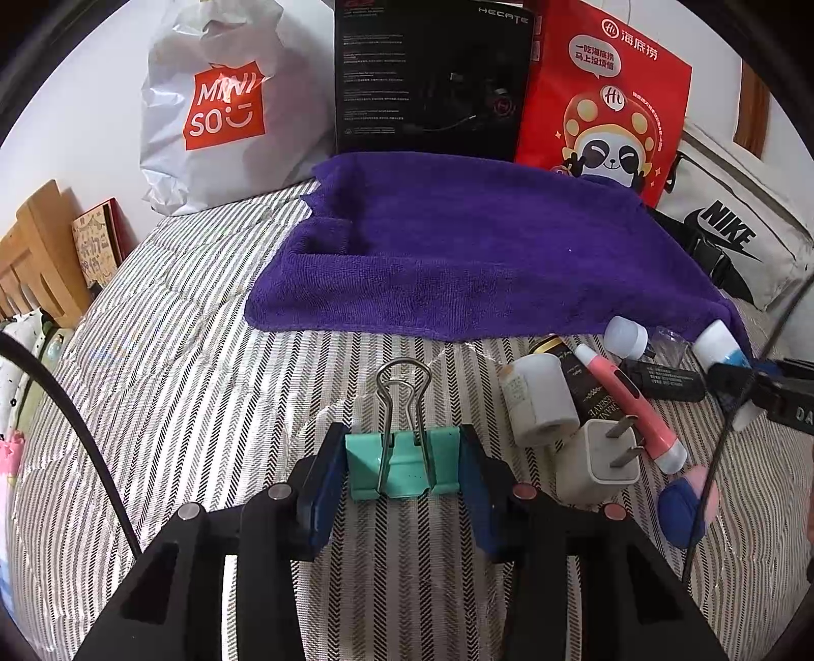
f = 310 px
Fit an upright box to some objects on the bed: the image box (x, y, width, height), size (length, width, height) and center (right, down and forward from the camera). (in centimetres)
white tape roll: [499, 353, 81, 94], [3.3, 2.4, 2.6], [5.2, 3.1, 11.9] cm

